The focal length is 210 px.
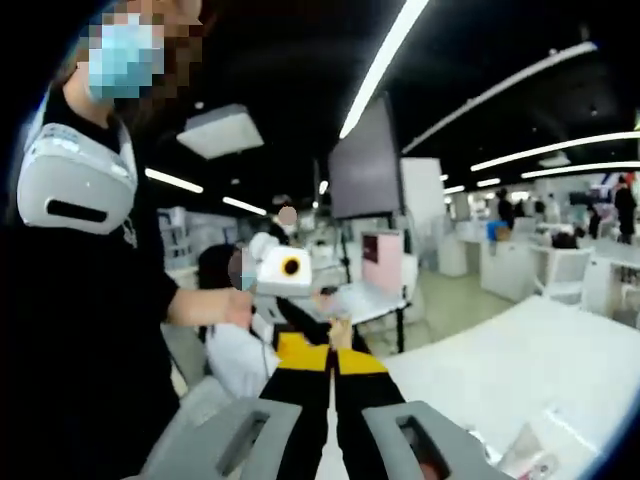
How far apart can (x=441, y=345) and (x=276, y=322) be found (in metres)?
0.617

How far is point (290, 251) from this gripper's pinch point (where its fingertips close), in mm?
164

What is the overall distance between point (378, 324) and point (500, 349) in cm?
164.8

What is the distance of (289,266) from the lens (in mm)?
268

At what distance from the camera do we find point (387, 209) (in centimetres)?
56.0

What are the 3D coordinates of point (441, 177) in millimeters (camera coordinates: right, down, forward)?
(2571, -1718, 4334)

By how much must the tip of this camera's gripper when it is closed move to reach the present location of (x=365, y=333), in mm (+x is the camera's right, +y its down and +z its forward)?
(326, 790, 1902)

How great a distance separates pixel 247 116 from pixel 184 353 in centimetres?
235.2

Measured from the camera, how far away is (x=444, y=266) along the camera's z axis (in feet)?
11.456

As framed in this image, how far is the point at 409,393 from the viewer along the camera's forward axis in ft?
1.369

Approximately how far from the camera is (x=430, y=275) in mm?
3756

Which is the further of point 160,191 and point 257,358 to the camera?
point 160,191

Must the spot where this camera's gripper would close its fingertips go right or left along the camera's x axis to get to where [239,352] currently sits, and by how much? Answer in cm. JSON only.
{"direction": "left", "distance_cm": 32.0}

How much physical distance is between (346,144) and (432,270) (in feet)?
12.270

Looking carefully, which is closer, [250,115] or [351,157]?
[351,157]

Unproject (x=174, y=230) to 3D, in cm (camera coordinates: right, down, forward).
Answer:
(-403.0, -50.8, 432.2)

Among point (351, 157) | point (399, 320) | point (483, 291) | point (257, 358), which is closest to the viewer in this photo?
point (257, 358)

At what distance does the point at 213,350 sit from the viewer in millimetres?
596

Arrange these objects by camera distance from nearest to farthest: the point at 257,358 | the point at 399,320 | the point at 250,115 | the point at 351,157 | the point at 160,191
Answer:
the point at 257,358, the point at 351,157, the point at 399,320, the point at 250,115, the point at 160,191

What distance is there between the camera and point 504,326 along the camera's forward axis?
56.1cm

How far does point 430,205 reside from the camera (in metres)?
4.232

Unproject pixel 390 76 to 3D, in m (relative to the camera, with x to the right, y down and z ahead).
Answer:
(0.714, -2.138, 1.888)

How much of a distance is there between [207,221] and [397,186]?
569.5 centimetres

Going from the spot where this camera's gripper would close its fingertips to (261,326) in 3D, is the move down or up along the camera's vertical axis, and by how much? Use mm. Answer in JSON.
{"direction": "down", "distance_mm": 27}

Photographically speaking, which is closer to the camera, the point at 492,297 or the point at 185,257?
the point at 492,297

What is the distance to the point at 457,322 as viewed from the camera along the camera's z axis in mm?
1922

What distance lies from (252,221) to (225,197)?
1.055 meters
